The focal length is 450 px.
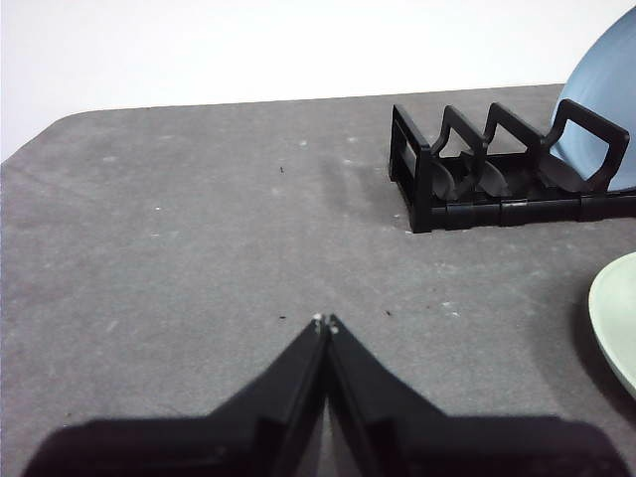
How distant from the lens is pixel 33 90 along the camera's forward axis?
0.702 m

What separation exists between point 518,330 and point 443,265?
0.258 ft

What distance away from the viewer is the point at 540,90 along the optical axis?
740mm

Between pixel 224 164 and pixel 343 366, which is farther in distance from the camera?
pixel 224 164

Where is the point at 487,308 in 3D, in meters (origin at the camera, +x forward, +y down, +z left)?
(0.312, 0.048, -0.111)

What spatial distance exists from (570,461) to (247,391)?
2.20 inches

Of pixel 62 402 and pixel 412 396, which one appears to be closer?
pixel 412 396

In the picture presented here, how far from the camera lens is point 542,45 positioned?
2.436 feet

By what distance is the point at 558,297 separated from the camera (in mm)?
319

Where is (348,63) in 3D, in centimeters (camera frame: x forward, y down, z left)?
(73.1, -28.5, -3.6)

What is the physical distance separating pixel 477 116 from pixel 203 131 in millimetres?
387

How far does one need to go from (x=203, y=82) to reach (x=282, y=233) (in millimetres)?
436

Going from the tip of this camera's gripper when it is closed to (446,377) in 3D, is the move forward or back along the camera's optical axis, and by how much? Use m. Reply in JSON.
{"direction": "forward", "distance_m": 0.131}

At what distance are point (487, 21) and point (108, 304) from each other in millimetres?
688

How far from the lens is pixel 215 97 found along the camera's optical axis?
0.738 m

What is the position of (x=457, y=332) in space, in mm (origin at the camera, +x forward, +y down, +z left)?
(293, 60, -86)

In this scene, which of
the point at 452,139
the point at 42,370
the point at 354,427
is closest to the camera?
the point at 354,427

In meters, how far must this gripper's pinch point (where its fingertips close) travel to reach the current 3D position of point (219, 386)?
0.154

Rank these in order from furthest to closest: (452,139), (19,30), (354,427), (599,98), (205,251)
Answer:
1. (19,30)
2. (452,139)
3. (599,98)
4. (205,251)
5. (354,427)

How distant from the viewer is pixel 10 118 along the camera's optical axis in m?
0.718

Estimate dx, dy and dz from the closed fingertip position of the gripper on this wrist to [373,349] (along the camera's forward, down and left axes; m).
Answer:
(0.150, 0.042, -0.030)

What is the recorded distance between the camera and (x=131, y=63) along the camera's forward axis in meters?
0.698

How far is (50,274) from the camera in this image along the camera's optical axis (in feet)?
1.171

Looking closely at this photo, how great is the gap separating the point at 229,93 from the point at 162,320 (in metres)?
0.522

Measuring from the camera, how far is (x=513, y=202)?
395 millimetres

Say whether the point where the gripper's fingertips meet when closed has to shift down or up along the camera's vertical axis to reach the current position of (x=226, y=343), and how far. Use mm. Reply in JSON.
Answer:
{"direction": "down", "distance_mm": 40}

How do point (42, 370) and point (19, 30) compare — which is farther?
point (19, 30)
